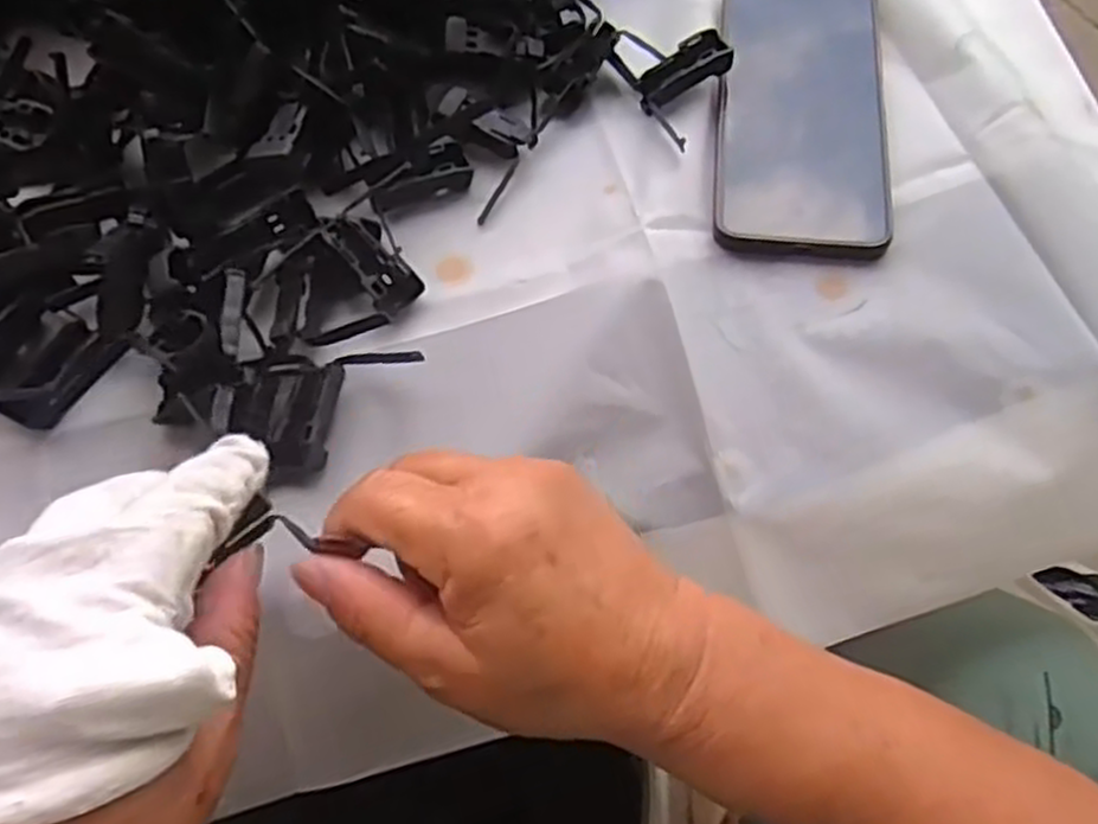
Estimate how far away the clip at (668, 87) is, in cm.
42.0
